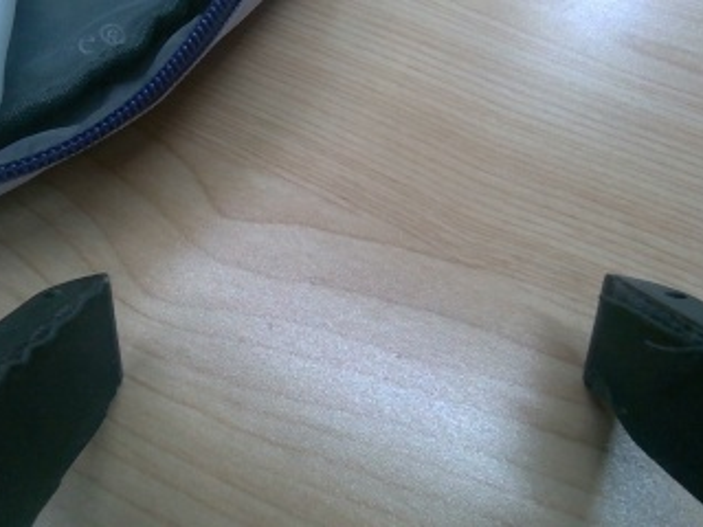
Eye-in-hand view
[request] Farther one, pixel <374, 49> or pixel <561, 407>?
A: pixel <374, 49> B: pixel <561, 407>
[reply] A
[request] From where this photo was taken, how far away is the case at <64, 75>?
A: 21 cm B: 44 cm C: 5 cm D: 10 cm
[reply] D
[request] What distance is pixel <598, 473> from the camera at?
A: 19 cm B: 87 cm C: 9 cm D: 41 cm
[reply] C
